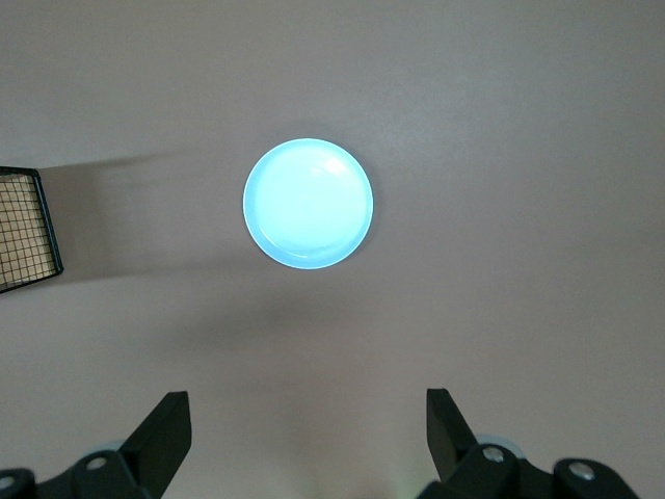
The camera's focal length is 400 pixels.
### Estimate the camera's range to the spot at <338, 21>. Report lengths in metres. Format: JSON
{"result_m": 0.541}

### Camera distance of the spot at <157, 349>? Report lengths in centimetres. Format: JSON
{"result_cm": 63.2}

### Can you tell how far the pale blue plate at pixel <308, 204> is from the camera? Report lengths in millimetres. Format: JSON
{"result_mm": 588}

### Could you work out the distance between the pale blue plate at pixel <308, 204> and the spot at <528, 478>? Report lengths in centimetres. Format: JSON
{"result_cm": 51.2}

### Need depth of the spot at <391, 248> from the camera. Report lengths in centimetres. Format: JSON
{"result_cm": 59.7}

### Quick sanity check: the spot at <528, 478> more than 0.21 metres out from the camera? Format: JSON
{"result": false}

